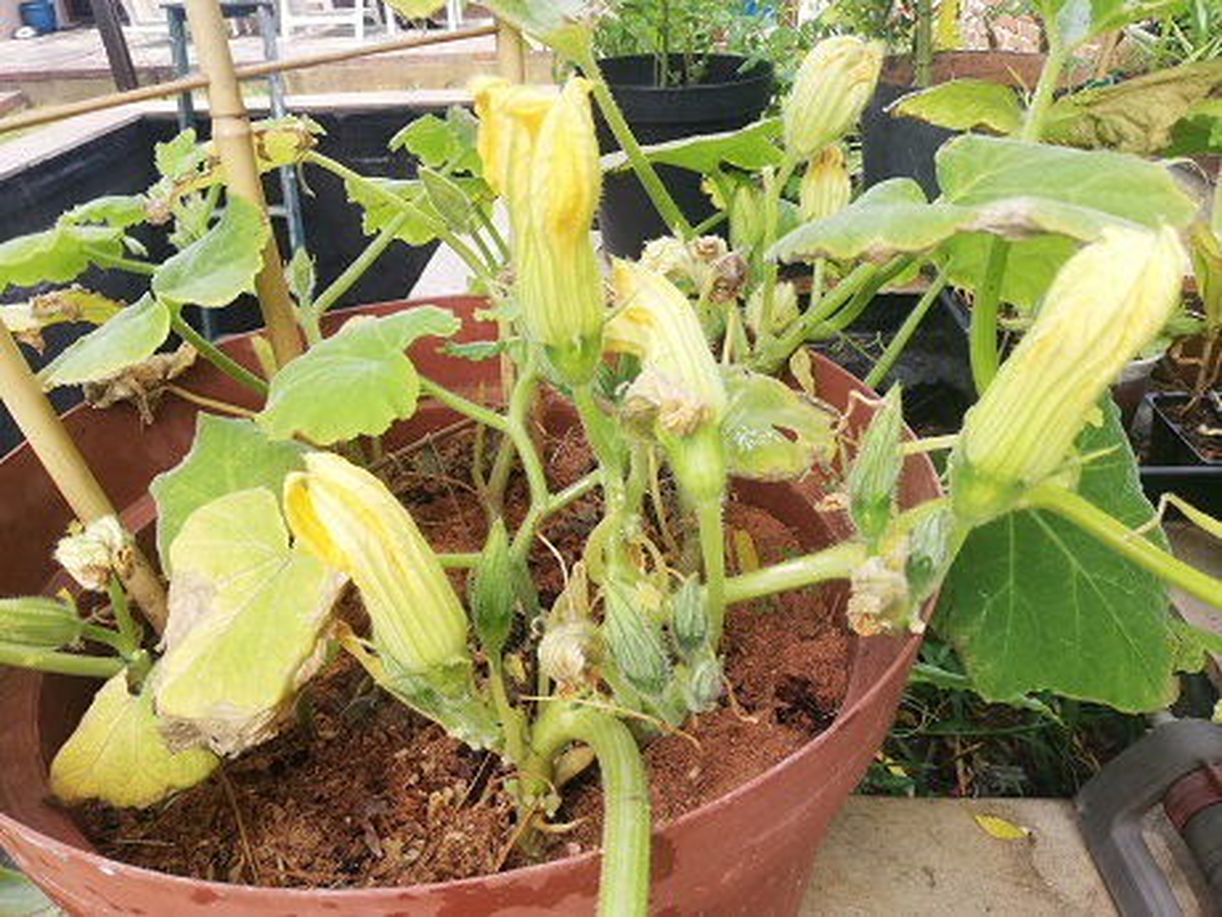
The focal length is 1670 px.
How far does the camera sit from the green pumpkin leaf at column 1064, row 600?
around 86 cm

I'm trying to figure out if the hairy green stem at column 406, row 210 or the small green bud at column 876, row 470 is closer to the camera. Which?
the small green bud

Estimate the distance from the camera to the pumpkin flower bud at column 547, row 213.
around 65 cm

